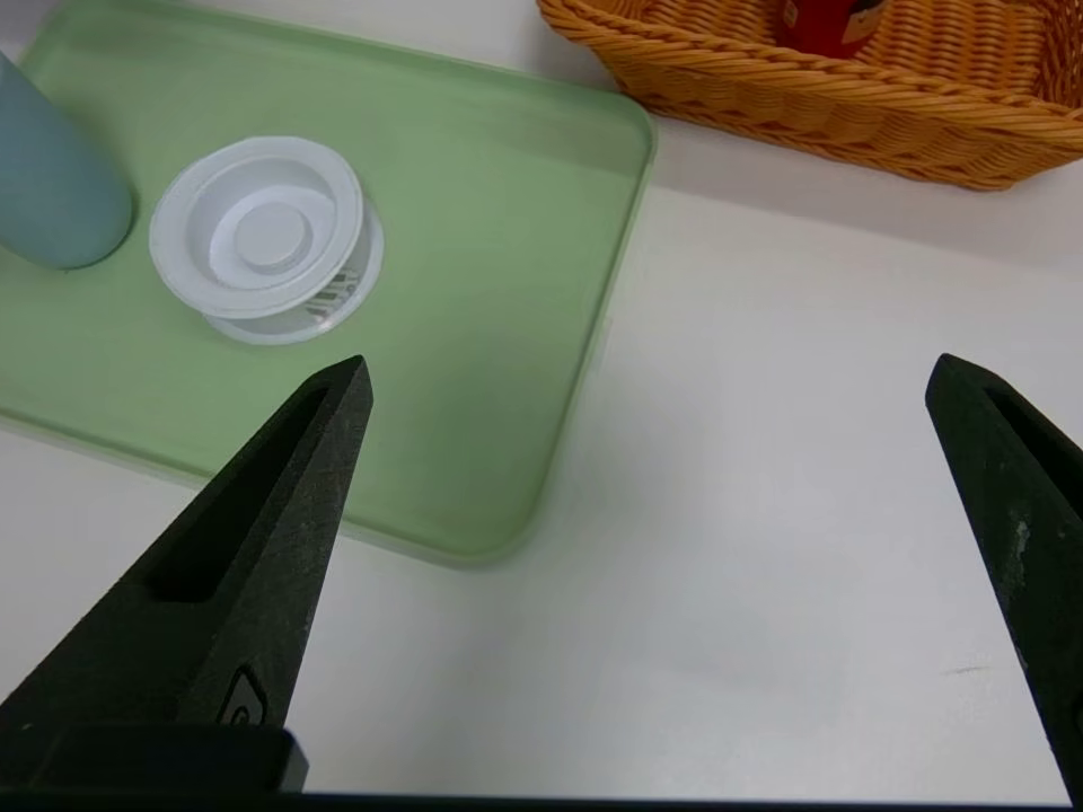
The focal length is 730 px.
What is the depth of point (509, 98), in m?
0.424
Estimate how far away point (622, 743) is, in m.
0.312
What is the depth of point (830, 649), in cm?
32.2
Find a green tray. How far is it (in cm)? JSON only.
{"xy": [500, 156], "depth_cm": 41.1}
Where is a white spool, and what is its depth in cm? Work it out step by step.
Position in the image: (269, 244)
Edges: (173, 293), (361, 193)
Apparent span = √((361 - 173)² + (293 - 193)²) = 213 px
Actual span ≈ 10.2 cm
Distance from the camera = focal length · actual span / apparent span = 730 · 10.2 / 213 = 35.0 cm
